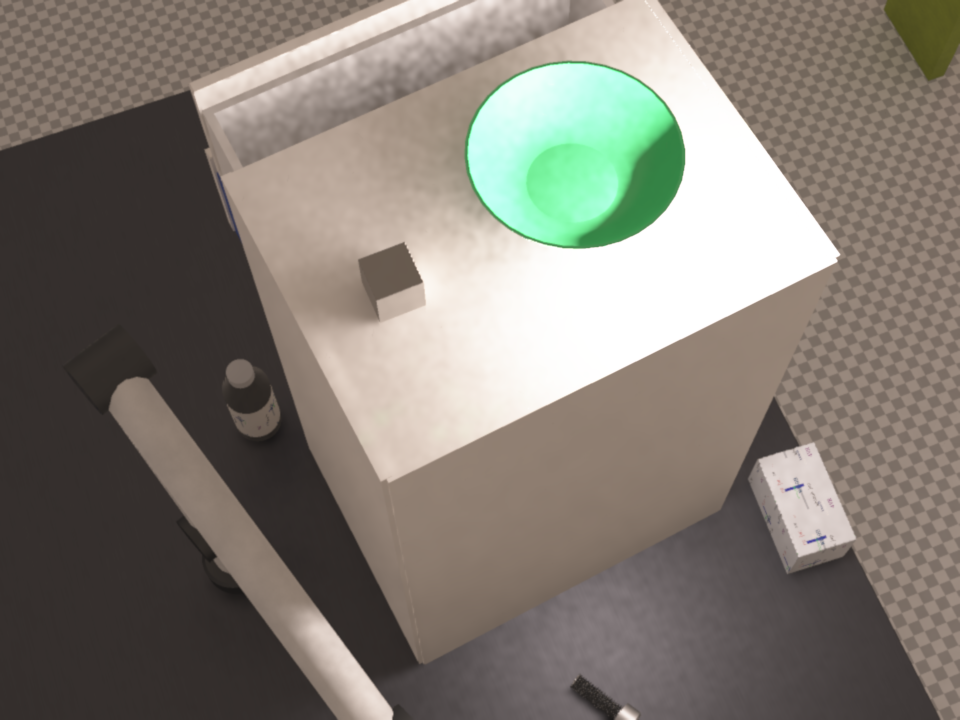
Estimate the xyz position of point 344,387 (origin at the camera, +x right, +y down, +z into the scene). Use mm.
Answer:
(-102, 21, 1071)

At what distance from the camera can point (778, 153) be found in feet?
9.74

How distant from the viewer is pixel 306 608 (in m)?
1.27

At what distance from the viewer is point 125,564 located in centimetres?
165.7

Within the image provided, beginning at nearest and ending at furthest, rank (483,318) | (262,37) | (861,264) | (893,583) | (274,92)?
(483,318)
(274,92)
(893,583)
(861,264)
(262,37)

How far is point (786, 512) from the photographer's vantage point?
1605 mm

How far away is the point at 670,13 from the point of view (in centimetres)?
311.9

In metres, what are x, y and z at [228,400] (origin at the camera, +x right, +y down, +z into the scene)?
(-0.287, 0.046, 1.625)

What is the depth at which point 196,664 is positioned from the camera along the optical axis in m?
1.61

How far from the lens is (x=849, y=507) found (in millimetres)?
2651

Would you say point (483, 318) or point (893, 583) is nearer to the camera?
point (483, 318)

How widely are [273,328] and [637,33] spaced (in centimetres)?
44.3

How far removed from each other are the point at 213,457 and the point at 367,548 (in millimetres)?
275

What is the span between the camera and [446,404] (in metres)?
1.07

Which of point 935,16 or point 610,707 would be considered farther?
point 935,16

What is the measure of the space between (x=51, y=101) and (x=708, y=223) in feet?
7.36

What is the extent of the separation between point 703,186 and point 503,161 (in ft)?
0.53
